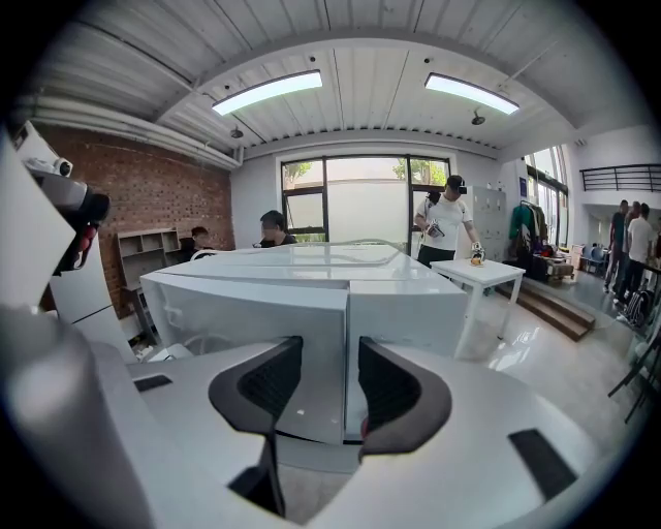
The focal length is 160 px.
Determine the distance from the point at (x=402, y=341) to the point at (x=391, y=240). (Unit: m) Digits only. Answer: 3.28
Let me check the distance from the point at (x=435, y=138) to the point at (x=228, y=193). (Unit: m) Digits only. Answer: 4.39
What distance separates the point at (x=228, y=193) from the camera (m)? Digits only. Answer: 2.93
